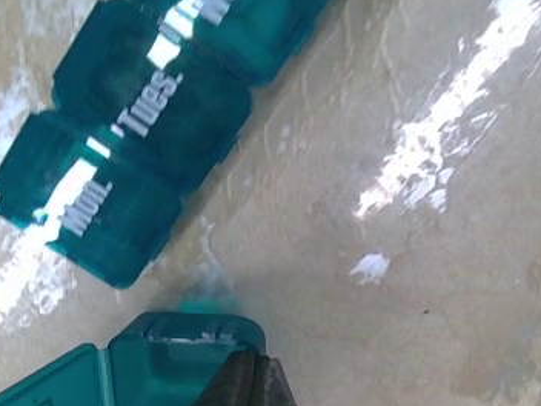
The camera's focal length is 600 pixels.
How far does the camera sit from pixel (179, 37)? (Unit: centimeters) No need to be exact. Somewhere near 13 cm.
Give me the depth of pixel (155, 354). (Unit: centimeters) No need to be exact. It's 15 cm away.
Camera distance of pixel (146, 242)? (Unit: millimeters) Estimated at 142 mm.
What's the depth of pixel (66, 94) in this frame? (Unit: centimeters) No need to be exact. The camera is 13 cm from pixel (66, 94).
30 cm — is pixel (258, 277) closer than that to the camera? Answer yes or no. yes
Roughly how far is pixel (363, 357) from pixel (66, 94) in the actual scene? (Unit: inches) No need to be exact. ~4 in
